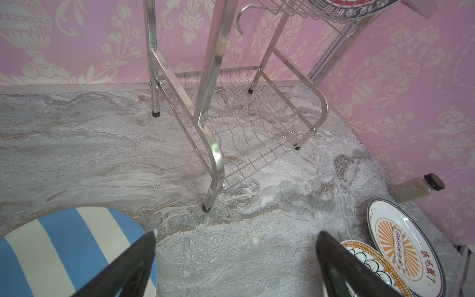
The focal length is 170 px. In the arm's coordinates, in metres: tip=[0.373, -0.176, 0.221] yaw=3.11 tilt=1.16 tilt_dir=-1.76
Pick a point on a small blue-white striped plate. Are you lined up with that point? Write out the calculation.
Small blue-white striped plate: pixel (64, 246)
Spot straight below the gripper: (186, 270)
Error right in the picture ~ -0.160 m
Error up in the picture ~ 0.022 m
Picture right, in the arm's axes = (cos(yaw), sin(yaw)) = (cos(3.11), sin(3.11)) = (-1.000, 0.032)
Picture up, in the arm's axes = (-sin(yaw), cos(yaw)) = (-0.032, -1.000)
Move = error right * picture right + error up * picture up = -0.160 * (-1.000, 0.032) + 0.022 * (-0.032, -1.000) = (0.159, -0.027) m
Target = tip + move = (0.373, -0.176) + (0.159, -0.027) = (0.532, -0.203) m
Distance to move = sqrt(0.159**2 + (-0.027)**2) = 0.161 m
Lined up (within 0.02 m)? 0.161 >= 0.02, so no
